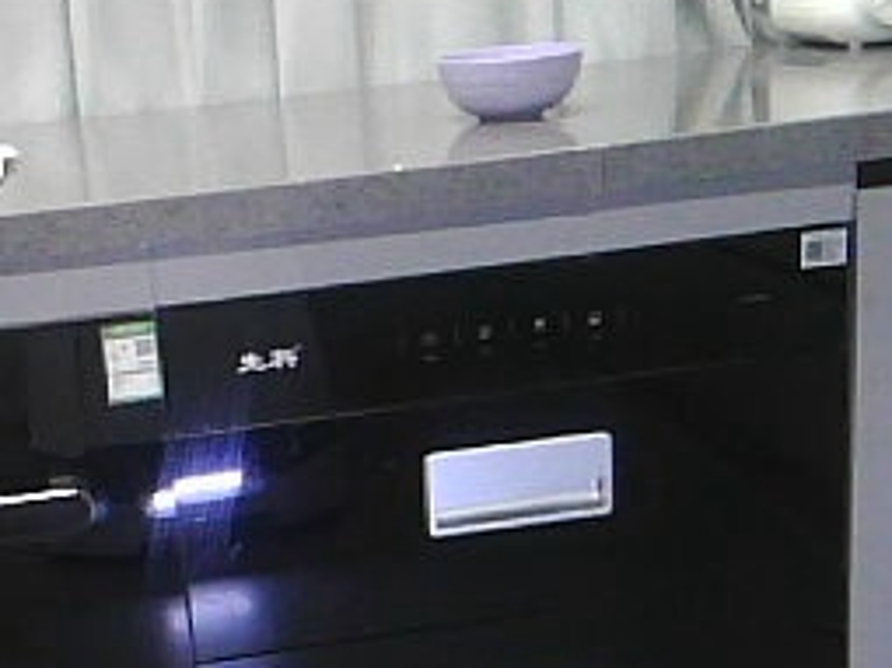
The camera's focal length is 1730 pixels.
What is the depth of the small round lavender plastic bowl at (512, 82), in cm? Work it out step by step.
True span ≈ 11.3 cm
Opposite edges: (442, 82), (571, 82)
Apparent span = 571 − 442 = 129 px
Distance = focal length × true span / apparent span = 1730 × 11.3 / 129 = 151.5 cm
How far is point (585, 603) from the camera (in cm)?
150.8
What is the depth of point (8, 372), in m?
1.366
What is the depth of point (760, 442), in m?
1.486
